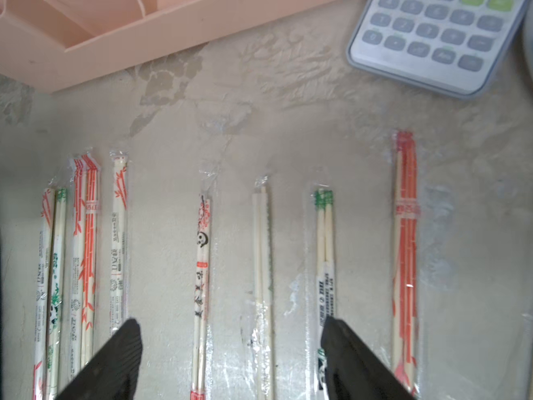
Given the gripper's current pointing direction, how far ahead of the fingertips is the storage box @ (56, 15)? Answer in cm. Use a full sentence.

The fingertips would come level with the storage box after a forward move of 19.9 cm.

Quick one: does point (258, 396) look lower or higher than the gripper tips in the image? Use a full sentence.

Point (258, 396) is lower in the image.

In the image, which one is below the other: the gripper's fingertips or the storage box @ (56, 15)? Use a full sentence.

In the image, the gripper's fingertips are below the storage box @ (56, 15).

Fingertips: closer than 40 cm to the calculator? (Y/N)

Y

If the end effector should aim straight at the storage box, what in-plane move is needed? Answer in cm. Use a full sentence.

The in-plane displacement between the gripper axis and the storage box amounts to 14.9 cm to the left and 10.6 cm up.

